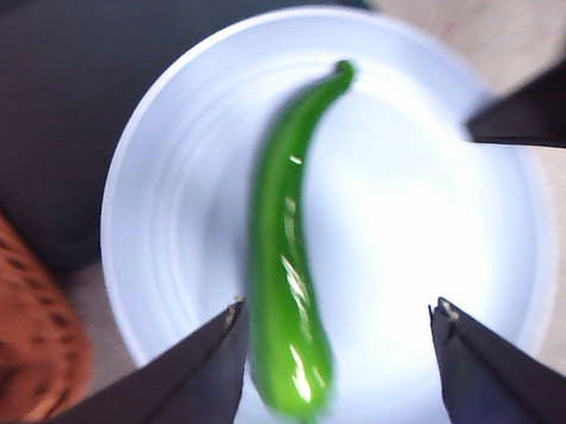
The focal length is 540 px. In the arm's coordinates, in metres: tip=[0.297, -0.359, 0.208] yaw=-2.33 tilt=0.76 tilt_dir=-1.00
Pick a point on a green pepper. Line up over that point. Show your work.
Green pepper: at (291, 358)
Where the gripper would land: (268, 377)
Gap right in the image ≈ 0.005 m
Gap up in the image ≈ 0.005 m
Image right, in the arm's axes = (cos(yaw), sin(yaw)) = (cos(-2.33), sin(-2.33)) = (-0.688, -0.725)
Image up, in the arm's axes = (-sin(yaw), cos(yaw)) = (0.725, -0.688)
Move = gap right · image right + gap up · image up = 0.005 · (-0.688, -0.725) + 0.005 · (0.725, -0.688) = (0.000, -0.007) m
Target = tip + move = (0.297, -0.359) + (0.000, -0.007) = (0.297, -0.366) m
Distance to move = √(0.000² + (-0.007)²) = 0.007 m
Lined up already (within 0.02 m)? 0.007 < 0.02, so yes
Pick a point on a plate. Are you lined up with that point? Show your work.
Plate: at (445, 237)
Where the gripper would land: (268, 377)
Gap right in the image ≈ 0.098 m
Gap up in the image ≈ 0.078 m
Image right, in the arm's axes = (cos(yaw), sin(yaw)) = (cos(-2.33), sin(-2.33)) = (-0.688, -0.725)
Image up, in the arm's axes = (-sin(yaw), cos(yaw)) = (0.725, -0.688)
Move = gap right · image right + gap up · image up = 0.098 · (-0.688, -0.725) + 0.078 · (0.725, -0.688) = (-0.011, -0.125) m
Target = tip + move = (0.297, -0.359) + (-0.011, -0.125) = (0.286, -0.484) m
Distance to move = √((-0.011)² + (-0.125)²) = 0.125 m
Lined up (within 0.02 m)? 0.125 ≥ 0.02, so no
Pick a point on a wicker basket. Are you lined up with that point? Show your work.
Wicker basket: at (20, 356)
Where the gripper would land: (268, 377)
Gap right in the image ≈ -0.114 m
Gap up in the image ≈ 0.005 m
Image right, in the arm's axes = (cos(yaw), sin(yaw)) = (cos(-2.33), sin(-2.33)) = (-0.688, -0.725)
Image up, in the arm's axes = (-sin(yaw), cos(yaw)) = (0.725, -0.688)
Move = gap right · image right + gap up · image up = -0.114 · (-0.688, -0.725) + 0.005 · (0.725, -0.688) = (0.082, 0.079) m
Target = tip + move = (0.297, -0.359) + (0.082, 0.079) = (0.379, -0.280) m
Distance to move = √(0.082² + 0.079²) = 0.114 m
Lined up (within 0.02 m)? 0.114 ≥ 0.02, so no
